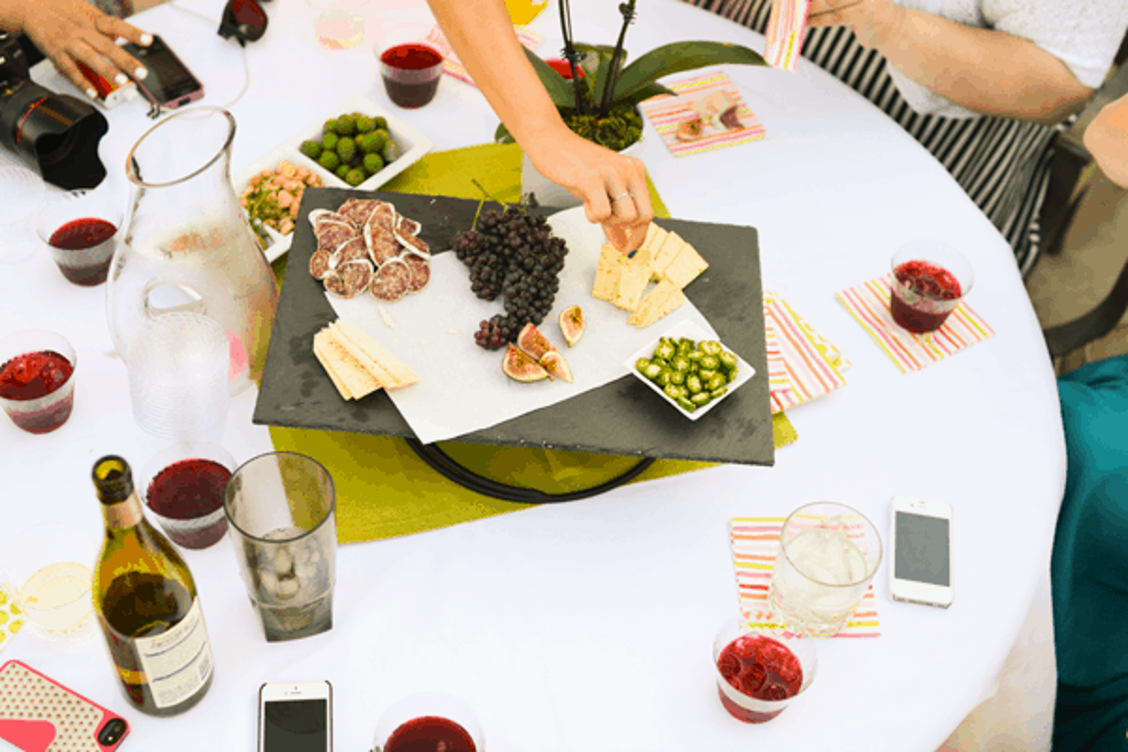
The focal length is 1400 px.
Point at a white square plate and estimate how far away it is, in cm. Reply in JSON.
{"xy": [313, 130], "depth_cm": 154.1}
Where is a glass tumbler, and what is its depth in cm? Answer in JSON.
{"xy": [284, 542], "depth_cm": 106.1}
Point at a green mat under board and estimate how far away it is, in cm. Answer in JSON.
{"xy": [395, 469], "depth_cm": 131.6}
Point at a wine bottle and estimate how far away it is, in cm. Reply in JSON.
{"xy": [147, 604], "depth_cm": 110.2}
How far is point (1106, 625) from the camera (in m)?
1.398
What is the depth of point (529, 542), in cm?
127.0
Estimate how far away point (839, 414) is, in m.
1.381
